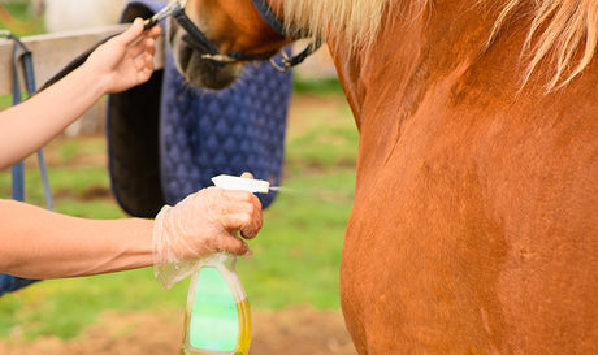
Question: Please determine how far apart the latex glove at (x=203, y=230) and the white spray trigger at (x=242, y=184) are. In m, please. Use a full sentence.
Answer: The distance separating the latex glove at (x=203, y=230) and the white spray trigger at (x=242, y=184) is roughly 0.09 meters.

Question: Could you estimate how far the latex glove is from the camera? In m, please. Use a full sentence.
Answer: The distance from the camera to the latex glove is 1.22 meters.

